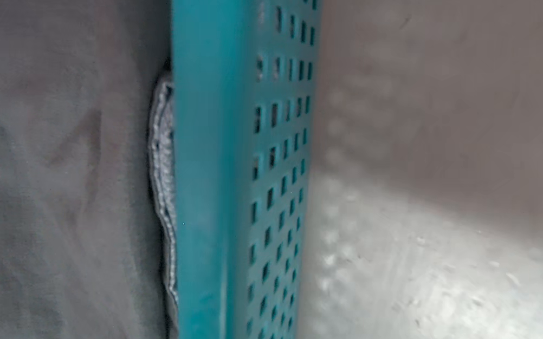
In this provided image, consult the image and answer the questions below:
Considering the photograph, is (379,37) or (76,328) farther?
(76,328)

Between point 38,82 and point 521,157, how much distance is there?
17.2cm

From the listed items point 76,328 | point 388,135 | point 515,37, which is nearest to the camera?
point 515,37

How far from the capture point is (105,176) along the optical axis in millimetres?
122

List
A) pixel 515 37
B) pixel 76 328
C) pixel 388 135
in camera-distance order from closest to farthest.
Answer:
pixel 515 37
pixel 388 135
pixel 76 328

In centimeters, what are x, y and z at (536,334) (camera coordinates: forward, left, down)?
(12.9, -8.4, 5.0)

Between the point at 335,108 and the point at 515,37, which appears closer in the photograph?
the point at 515,37

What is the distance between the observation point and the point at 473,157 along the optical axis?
0.425 feet

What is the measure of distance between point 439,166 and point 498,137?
0.060ft

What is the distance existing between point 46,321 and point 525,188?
0.223 metres

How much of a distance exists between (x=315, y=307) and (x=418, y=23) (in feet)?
0.374

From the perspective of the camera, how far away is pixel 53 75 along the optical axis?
13.3cm

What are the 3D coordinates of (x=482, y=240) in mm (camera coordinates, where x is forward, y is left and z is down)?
(132, -69, 23)

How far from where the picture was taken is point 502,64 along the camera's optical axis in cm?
12.2

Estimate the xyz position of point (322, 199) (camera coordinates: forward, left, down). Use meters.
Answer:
(0.158, -0.020, 0.012)

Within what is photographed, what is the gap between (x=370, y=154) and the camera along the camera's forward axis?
14.6cm

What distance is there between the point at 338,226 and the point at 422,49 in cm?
6.8

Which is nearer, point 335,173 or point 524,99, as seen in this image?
point 524,99

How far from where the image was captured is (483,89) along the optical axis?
0.126 m

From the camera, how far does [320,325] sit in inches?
6.66

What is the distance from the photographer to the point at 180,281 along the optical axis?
0.206ft

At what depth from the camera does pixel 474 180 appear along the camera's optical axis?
0.131 metres
